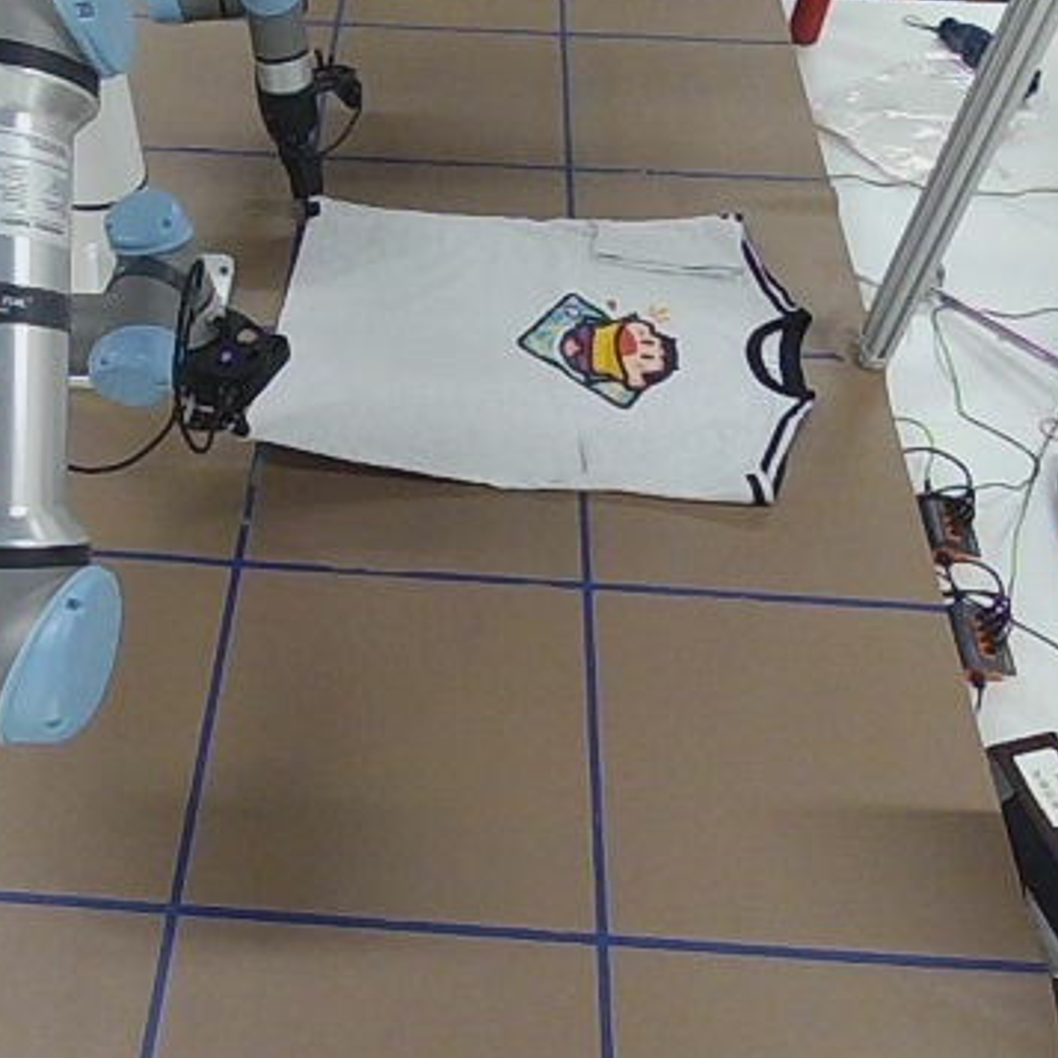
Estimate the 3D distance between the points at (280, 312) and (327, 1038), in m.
0.956
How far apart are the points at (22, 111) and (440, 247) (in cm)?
100.0
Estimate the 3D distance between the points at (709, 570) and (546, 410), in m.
0.297
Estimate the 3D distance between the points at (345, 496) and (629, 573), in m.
0.345
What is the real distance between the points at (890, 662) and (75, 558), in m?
0.894
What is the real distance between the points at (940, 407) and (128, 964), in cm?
130.8
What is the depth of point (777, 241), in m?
1.598
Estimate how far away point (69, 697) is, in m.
0.680
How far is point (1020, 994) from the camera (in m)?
0.976
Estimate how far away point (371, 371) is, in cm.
141.9
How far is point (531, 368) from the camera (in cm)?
143.5
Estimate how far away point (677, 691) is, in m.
1.158
